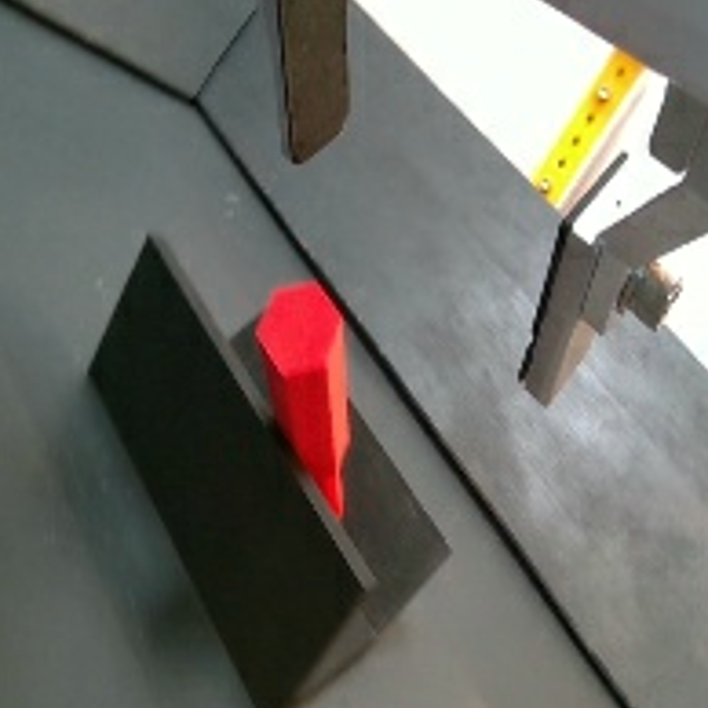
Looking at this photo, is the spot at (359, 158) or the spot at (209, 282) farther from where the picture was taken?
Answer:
spot at (359, 158)
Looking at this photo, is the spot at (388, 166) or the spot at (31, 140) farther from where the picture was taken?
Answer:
spot at (388, 166)
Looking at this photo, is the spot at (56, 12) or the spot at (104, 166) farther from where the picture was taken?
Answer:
spot at (56, 12)
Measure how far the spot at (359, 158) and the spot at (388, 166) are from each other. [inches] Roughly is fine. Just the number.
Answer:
1
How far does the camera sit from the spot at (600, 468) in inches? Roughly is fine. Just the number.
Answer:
15
